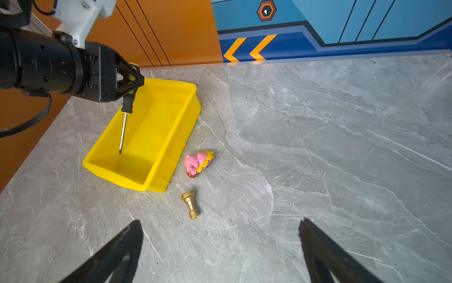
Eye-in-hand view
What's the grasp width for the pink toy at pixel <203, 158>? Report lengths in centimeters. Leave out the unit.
3.5

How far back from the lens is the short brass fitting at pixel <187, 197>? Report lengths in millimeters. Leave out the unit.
306

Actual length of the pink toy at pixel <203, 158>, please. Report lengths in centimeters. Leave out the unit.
5.9

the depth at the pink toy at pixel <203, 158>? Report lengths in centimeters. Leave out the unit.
32.8

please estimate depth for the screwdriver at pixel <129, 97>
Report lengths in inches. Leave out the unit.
11.1

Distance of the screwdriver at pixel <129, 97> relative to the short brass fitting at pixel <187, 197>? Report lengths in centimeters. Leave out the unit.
20.0

